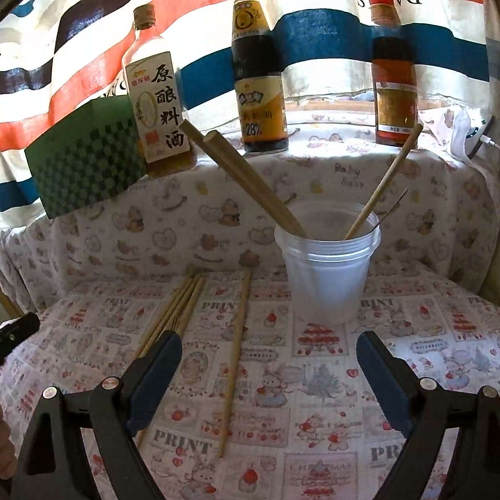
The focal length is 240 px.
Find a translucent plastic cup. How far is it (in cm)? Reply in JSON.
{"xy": [328, 268], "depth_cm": 19.0}
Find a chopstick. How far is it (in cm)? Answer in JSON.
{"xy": [389, 175], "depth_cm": 19.4}
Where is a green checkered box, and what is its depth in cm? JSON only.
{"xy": [86, 159], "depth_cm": 21.3}
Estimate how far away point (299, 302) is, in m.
0.242
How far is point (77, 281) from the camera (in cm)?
36.0
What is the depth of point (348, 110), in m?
0.320
